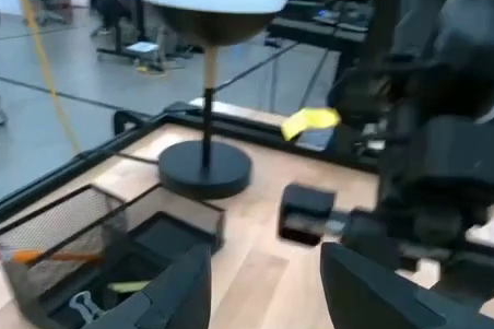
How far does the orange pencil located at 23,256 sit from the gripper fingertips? The fingertips are 22.5 cm from the orange pencil located at 23,256.
